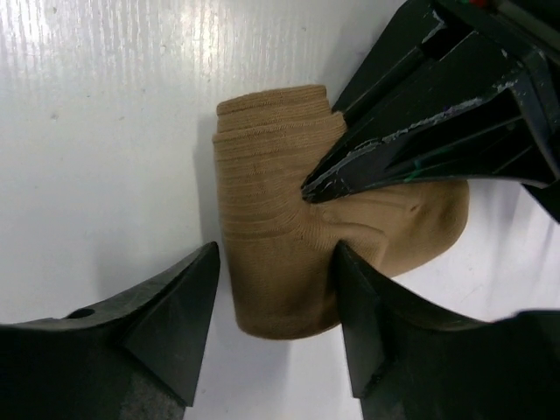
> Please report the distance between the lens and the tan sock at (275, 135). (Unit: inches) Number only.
4.7
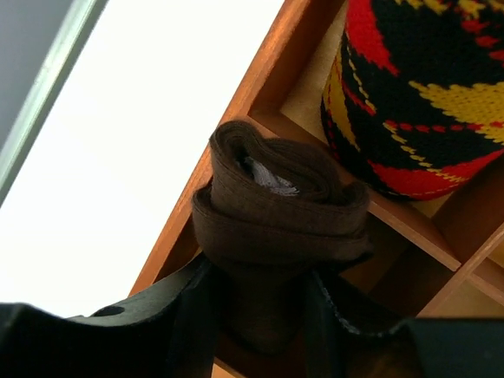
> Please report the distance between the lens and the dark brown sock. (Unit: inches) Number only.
3.8
